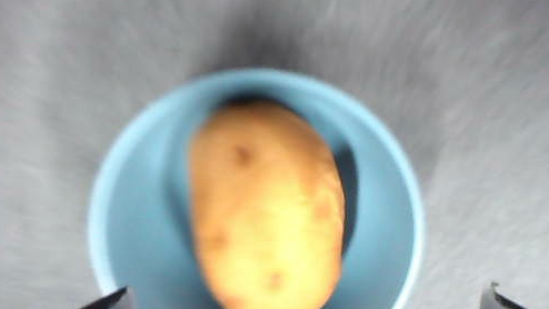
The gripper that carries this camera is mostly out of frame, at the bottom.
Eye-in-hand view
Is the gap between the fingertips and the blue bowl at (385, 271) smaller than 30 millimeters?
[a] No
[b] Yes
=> [a]
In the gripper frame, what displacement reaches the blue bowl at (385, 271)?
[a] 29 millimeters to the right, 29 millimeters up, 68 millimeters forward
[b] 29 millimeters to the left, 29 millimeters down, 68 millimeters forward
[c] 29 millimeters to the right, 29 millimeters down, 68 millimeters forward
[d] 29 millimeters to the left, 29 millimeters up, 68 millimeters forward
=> [c]
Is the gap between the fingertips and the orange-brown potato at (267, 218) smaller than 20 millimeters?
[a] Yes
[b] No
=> [b]
